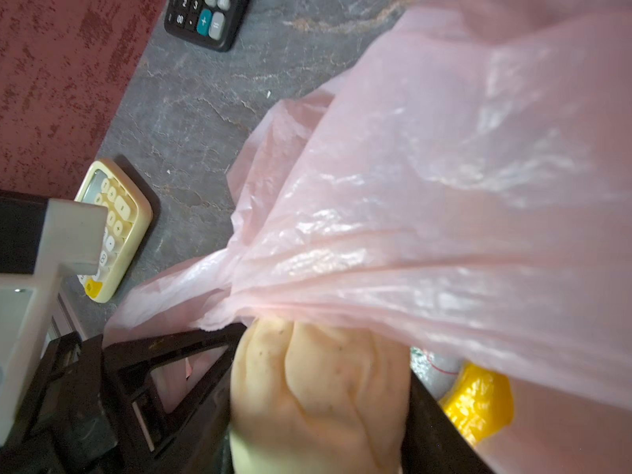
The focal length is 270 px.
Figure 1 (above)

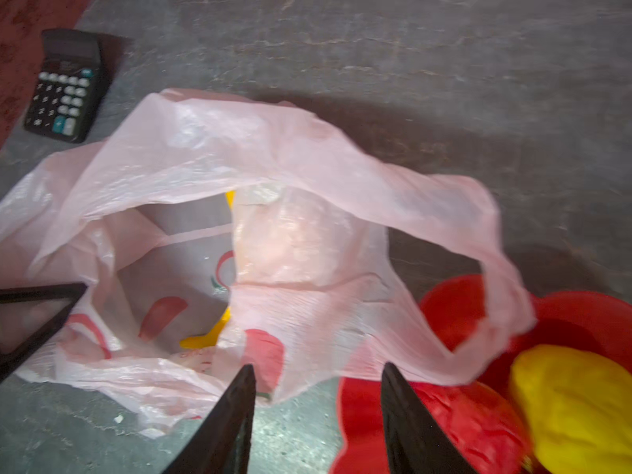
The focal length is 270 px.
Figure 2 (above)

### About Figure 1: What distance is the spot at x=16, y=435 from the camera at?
9.9 cm.

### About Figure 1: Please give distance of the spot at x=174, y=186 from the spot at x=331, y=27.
21.6 cm.

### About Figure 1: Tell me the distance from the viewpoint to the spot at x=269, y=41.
25.4 cm.

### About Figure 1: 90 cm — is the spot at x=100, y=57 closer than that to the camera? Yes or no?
Yes.

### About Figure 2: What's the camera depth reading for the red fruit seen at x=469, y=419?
16.0 cm.

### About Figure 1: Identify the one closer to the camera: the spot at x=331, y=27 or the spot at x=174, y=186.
The spot at x=331, y=27.

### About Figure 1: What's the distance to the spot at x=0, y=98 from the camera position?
31.5 cm.

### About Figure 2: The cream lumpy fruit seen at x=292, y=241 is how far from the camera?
18.8 cm.

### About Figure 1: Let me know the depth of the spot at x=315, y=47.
23.0 cm.

